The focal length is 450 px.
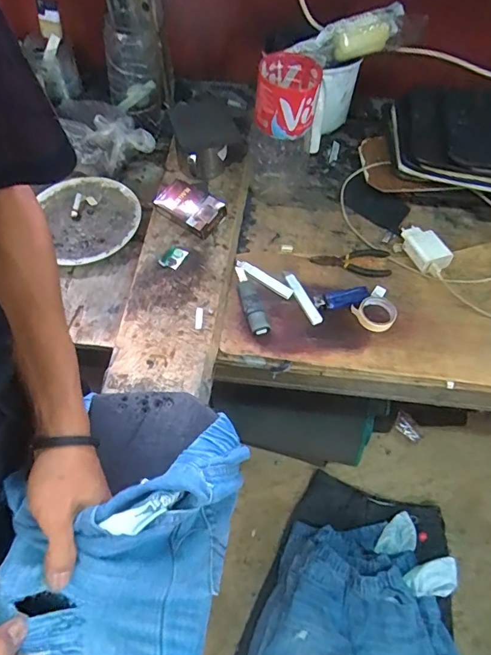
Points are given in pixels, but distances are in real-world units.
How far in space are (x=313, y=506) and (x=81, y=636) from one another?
3.104 ft

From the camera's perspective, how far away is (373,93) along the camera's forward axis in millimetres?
822

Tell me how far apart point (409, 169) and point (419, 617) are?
3.230 ft

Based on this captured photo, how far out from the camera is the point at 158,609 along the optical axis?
1.299 feet

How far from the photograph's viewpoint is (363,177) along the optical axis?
27.89 inches

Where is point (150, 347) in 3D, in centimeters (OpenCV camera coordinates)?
(-11.9, 2.5, 56.5)

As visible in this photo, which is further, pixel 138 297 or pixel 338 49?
pixel 338 49

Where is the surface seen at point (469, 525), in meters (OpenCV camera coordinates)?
(0.608, 0.538, 1.224)

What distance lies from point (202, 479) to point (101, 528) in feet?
0.297

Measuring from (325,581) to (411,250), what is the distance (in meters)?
0.791

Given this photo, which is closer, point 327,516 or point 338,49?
point 338,49

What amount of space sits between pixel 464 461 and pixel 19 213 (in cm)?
131.7

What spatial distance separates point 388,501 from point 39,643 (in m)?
1.073

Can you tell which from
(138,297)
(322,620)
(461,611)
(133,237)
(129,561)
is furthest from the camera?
(461,611)

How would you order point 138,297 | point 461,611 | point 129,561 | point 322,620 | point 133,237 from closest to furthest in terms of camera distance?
point 129,561 < point 138,297 < point 133,237 < point 322,620 < point 461,611

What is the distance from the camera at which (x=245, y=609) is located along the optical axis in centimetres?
114.5

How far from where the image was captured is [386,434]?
4.281ft

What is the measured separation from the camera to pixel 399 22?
2.166 feet

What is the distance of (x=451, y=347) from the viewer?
1.955 feet

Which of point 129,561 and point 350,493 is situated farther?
point 350,493

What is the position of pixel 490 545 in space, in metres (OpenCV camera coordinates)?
(0.651, 0.578, 1.198)

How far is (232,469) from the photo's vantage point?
439 mm

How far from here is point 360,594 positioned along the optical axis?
1024mm
